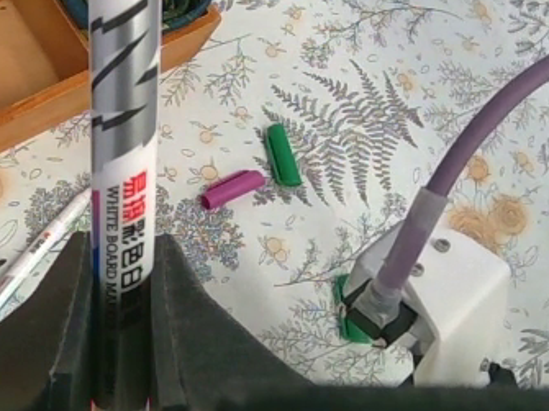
- Which is closest to the camera between point 43,64 and point 54,275?
- point 54,275
- Along the optical axis, what's the offset from point 123,377 to point 484,364, in m?
- roughly 0.196 m
- Say whether point 335,192 sits closer to the lens than point 177,370 does. Write 1 for yes and 0 for no.
- 0
- More than 0.2 m between the camera and point 240,293? Write 1 for yes and 0 for no.
- 1
